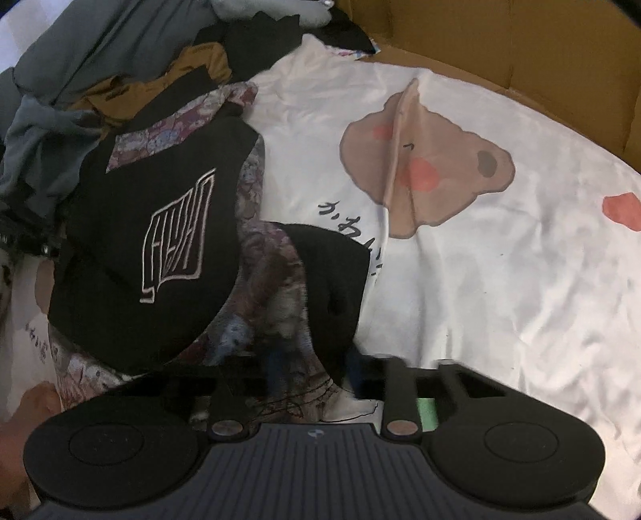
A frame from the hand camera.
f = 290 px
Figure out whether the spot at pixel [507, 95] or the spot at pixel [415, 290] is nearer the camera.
the spot at pixel [415, 290]
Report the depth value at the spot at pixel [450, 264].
about 0.186 metres
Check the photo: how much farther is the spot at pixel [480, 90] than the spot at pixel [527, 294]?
about 0.149 metres
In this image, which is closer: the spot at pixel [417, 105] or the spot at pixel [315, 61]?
the spot at pixel [417, 105]
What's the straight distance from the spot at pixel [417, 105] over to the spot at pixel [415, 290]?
about 0.239 metres
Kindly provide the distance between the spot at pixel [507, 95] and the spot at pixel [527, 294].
about 0.359 metres
